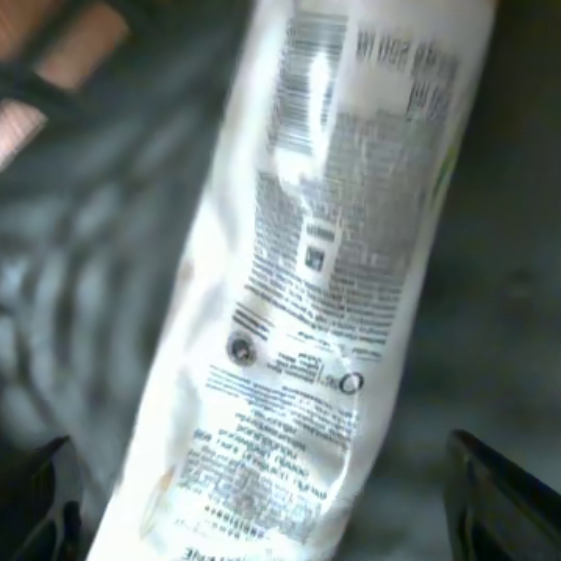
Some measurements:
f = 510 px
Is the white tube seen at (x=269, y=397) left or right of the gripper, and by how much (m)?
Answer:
0.002 right
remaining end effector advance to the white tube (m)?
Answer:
0.024
